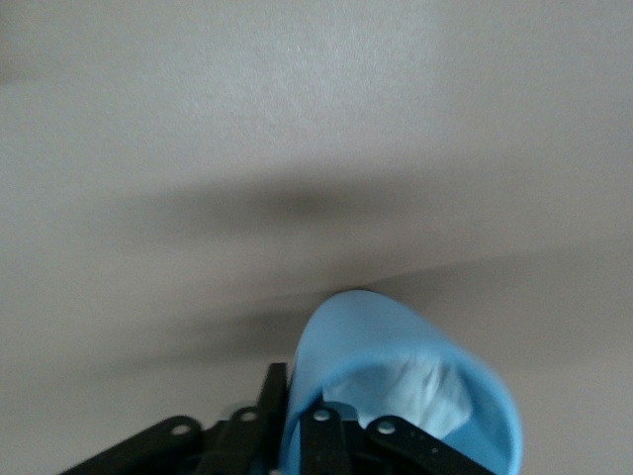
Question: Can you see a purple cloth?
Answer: no

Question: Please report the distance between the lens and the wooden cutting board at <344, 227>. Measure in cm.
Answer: The camera can't see the wooden cutting board from here.

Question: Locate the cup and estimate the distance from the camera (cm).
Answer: <396, 346>, 15.0 cm

